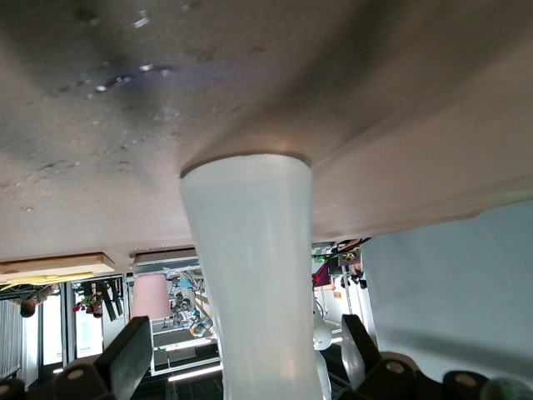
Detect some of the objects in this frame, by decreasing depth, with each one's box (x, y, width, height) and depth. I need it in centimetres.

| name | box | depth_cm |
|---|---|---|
| wooden board | [0, 252, 114, 32] | 47.5 |
| white translucent plastic cup | [181, 155, 141, 245] | 14.6 |

